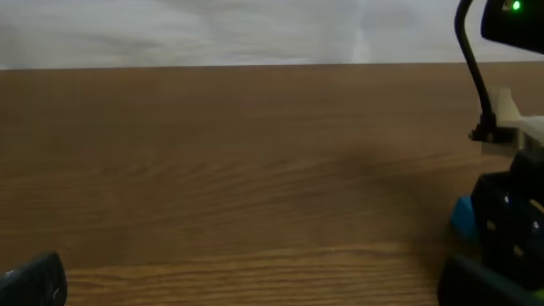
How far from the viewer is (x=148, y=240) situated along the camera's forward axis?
1.022 feet

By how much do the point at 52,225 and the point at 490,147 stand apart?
36.3 centimetres

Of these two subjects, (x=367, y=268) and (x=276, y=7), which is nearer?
(x=367, y=268)

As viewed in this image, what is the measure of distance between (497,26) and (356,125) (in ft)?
0.847

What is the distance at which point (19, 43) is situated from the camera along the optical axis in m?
0.536

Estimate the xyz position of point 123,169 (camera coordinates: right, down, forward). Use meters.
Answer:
(-0.151, 0.017, 0.382)

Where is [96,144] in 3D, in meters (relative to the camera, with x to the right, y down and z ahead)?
(-0.195, -0.009, 0.414)

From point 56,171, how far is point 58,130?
82 millimetres

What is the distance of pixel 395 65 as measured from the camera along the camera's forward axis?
0.656 metres

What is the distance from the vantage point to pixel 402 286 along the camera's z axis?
293 millimetres

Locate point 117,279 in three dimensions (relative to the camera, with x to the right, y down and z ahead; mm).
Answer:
(-114, 93, 279)

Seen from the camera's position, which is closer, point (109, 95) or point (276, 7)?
point (109, 95)

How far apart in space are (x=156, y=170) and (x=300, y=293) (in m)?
0.190

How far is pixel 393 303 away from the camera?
281 millimetres

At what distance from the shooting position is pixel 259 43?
608 millimetres

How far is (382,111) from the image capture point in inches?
20.38

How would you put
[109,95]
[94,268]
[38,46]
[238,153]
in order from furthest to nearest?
[38,46]
[109,95]
[238,153]
[94,268]

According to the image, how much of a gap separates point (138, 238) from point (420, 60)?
22.31 inches

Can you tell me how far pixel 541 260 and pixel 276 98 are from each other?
1.192 feet

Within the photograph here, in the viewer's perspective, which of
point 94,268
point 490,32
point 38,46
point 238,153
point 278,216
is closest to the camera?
point 490,32

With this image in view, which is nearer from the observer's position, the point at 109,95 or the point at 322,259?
the point at 322,259

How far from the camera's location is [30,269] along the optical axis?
85mm

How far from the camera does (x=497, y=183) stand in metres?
0.267
